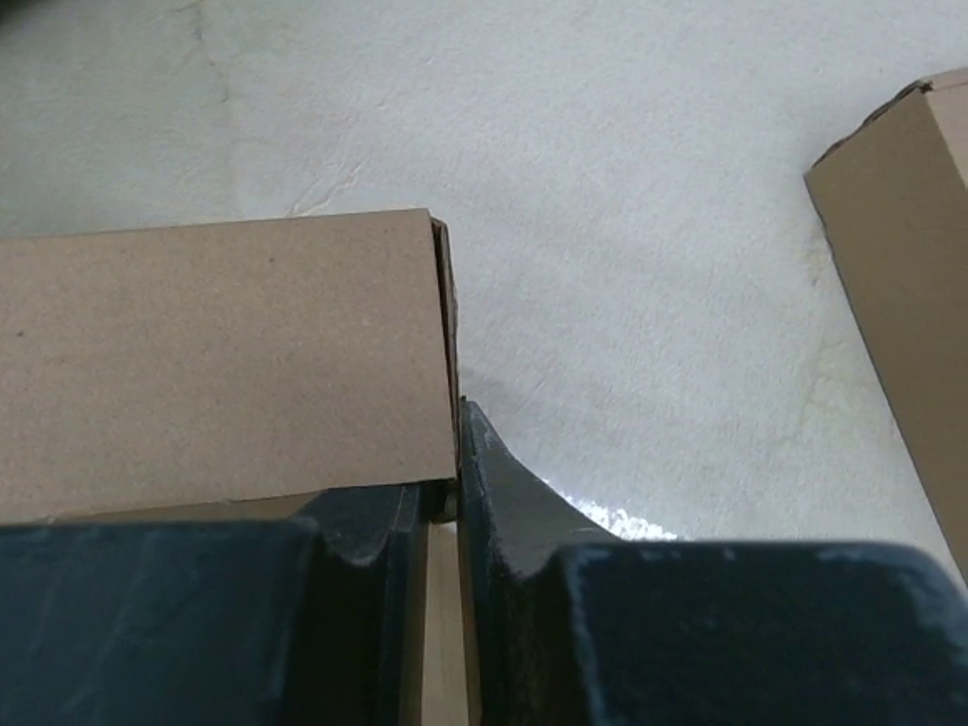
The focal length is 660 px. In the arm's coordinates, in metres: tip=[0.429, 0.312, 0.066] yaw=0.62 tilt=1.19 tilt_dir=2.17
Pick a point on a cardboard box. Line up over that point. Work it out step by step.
Cardboard box: at (888, 188)
Spot straight below the gripper: (442, 415)
Gap right in the image: about 0.132 m
Gap up in the image: about 0.071 m
Image right, in the arm's axes = (cos(yaw), sin(yaw)) = (cos(0.62), sin(0.62)) = (0.814, 0.581)
Image up, in the arm's axes = (-sin(yaw), cos(yaw)) = (-0.581, 0.814)
Move = gap right * image right + gap up * image up = 0.132 * (0.814, 0.581) + 0.071 * (-0.581, 0.814) = (0.066, 0.134) m
Target = tip + move = (0.429, 0.312) + (0.066, 0.134) = (0.495, 0.446) m
Distance to move = sqrt(0.066^2 + 0.134^2) = 0.149 m
Lined up before the move (within 0.02 m)? 0.149 >= 0.02, so no
